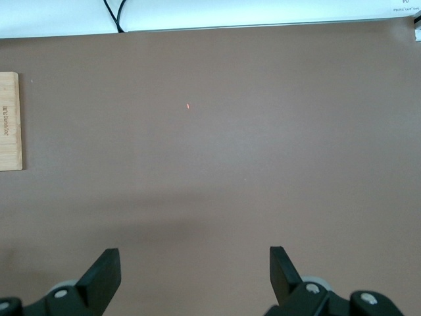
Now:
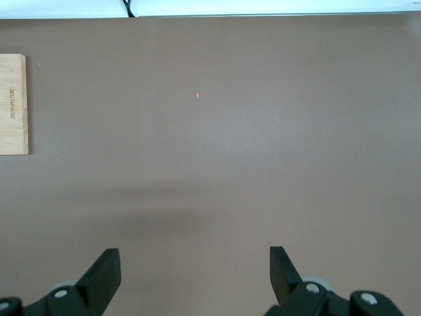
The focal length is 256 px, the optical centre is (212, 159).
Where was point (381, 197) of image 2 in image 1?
[373, 200]
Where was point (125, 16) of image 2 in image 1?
[115, 31]
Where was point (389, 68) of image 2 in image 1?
[374, 72]
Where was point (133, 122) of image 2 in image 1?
[125, 134]
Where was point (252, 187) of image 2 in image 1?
[245, 194]
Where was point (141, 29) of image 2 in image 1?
[130, 44]
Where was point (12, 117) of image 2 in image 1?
[6, 133]
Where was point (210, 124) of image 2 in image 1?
[201, 133]
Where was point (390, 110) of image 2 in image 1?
[378, 113]
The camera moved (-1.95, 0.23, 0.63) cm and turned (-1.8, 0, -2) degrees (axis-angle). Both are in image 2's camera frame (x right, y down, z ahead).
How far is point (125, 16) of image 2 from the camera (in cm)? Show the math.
Same point in image 1: (115, 31)
Lens distortion: small
Without the rotation = (115, 31) rotated by (1.8, 0, 2) degrees = (118, 17)
Parallax in x = 118 - 125 = -7 px, too small to triangulate
Depth by eye ~ 61.7 cm
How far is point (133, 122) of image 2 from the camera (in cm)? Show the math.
Same point in image 1: (125, 134)
Lens distortion: small
Without the rotation = (125, 134) rotated by (1.8, 0, 2) degrees = (126, 123)
Parallax in x = 126 - 133 = -7 px, too small to triangulate
Depth by eye ~ 61.6 cm
